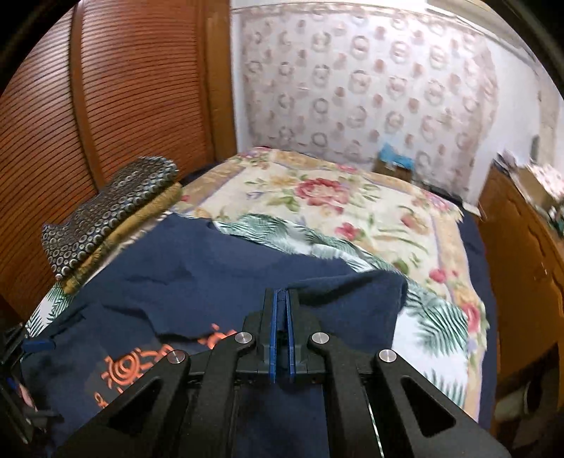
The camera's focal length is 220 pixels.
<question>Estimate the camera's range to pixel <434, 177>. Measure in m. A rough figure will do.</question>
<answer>Around 1.42 m.</answer>
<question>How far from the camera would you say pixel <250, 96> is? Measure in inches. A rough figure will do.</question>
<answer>Depth: 69 in.</answer>
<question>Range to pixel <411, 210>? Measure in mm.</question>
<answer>Its depth is about 891 mm.</answer>
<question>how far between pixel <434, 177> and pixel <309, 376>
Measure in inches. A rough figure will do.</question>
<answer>Just about 76 in.</answer>
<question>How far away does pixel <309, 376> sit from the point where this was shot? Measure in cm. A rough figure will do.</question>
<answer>Depth: 6 cm.</answer>
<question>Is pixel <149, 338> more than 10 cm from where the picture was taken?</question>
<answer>Yep</answer>
